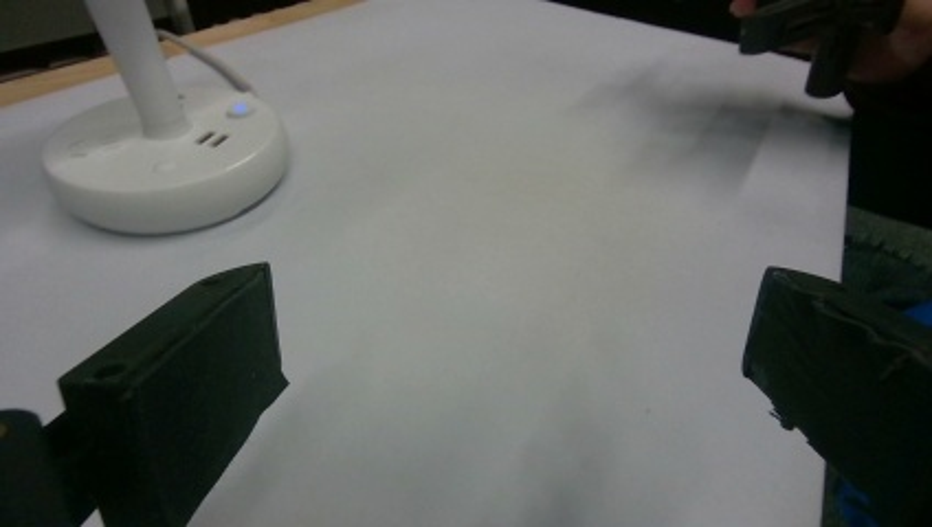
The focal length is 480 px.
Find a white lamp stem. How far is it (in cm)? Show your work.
Pixel: (130, 55)
Opposite edges: (121, 73), (161, 55)
Apparent size = √((161 - 121)² + (73 - 55)²) = 44 px
Actual size ≈ 2.0 cm
Distance from the camera = focal length · actual size / apparent size = 480 · 2.0 / 44 = 21.8 cm
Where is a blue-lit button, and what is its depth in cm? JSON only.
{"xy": [240, 108], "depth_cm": 27.3}
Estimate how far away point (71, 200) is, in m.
0.223
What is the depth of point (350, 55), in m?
0.426
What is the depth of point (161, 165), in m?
0.231
